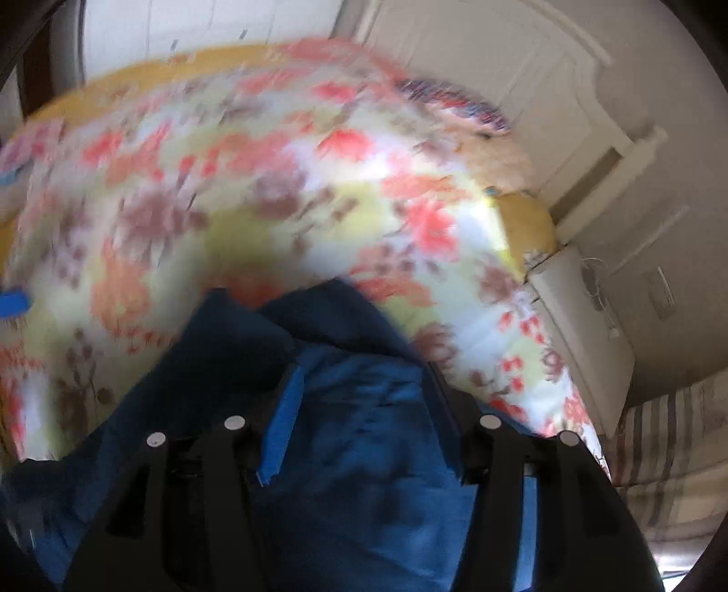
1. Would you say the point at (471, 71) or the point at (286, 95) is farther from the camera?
point at (471, 71)
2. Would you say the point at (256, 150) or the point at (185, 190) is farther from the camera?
point at (256, 150)
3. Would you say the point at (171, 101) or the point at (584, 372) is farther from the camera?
point at (584, 372)
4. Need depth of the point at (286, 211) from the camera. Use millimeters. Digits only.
232
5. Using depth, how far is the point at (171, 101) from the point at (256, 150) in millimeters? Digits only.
174
